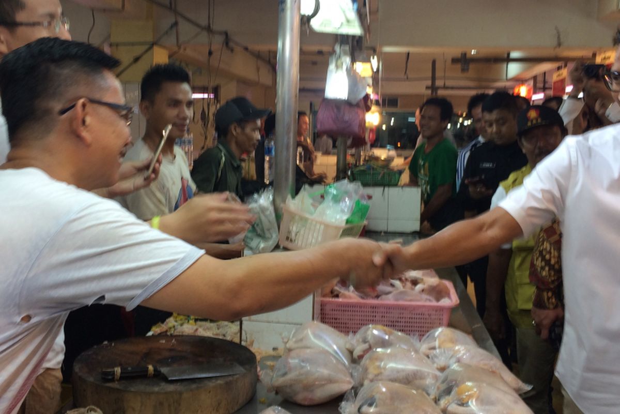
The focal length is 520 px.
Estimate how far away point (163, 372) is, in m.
1.296
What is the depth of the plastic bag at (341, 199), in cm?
226.8
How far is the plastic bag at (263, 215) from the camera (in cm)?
198.7
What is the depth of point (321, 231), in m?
1.976
